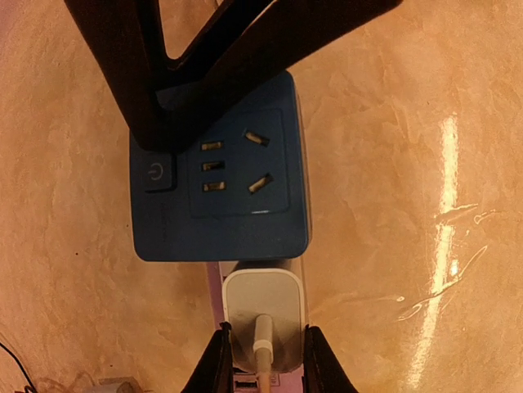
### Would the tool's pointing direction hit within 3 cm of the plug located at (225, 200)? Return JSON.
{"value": false}

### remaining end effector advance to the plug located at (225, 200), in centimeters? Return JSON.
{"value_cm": 1.5}

